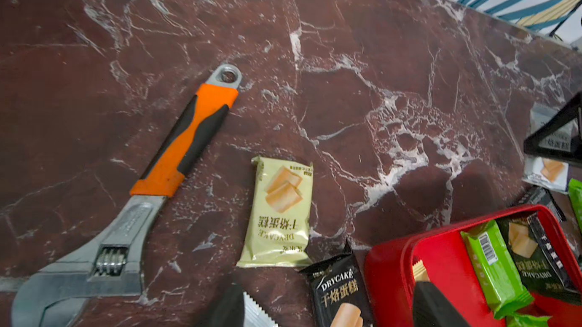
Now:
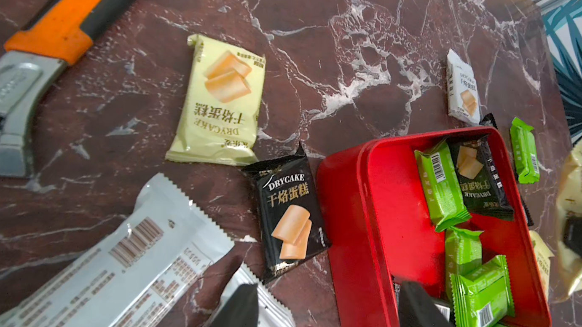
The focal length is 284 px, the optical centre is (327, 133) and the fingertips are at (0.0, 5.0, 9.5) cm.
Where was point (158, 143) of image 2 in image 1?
[230, 252]
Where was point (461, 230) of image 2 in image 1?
[524, 316]
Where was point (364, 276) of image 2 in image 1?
out of view
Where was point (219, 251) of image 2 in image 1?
out of view
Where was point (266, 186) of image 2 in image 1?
[320, 287]
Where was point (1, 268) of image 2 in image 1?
out of view
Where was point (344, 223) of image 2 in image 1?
[393, 319]
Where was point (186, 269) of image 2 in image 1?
out of view
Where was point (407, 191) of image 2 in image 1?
[458, 274]
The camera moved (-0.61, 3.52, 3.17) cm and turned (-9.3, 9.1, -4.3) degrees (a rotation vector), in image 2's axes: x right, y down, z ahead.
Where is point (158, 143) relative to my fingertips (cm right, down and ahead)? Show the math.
In image 1: (230, 252)
Lens distortion: small, but non-square pixels can throw off triangulation
Depth ≈ 16.8 cm
Right of the camera = (x - centre x) × depth / focal length = (158 - 327) × 16.8 / 284 = -10.0 cm
Down from the camera = (y - centre y) × depth / focal length = (143 - 133) × 16.8 / 284 = 0.6 cm
From the fingertips = (right, down, depth) - fingertips = (-10.0, 0.6, 16.8) - (0.0, 5.0, 9.5) = (-10.0, -4.4, 7.3) cm
Between the fingers? no
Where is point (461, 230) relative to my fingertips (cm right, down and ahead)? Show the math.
In image 1: (524, 316)
Lens distortion: small, but non-square pixels can throw off triangulation
Depth ≈ 28.2 cm
Right of the camera ≈ 13.4 cm
Down from the camera ≈ 9.0 cm
From the fingertips = (right, down, depth) - fingertips = (13.4, 9.0, 28.2) - (0.0, 5.0, 9.5) = (13.4, 4.0, 18.7) cm
Between the fingers? no
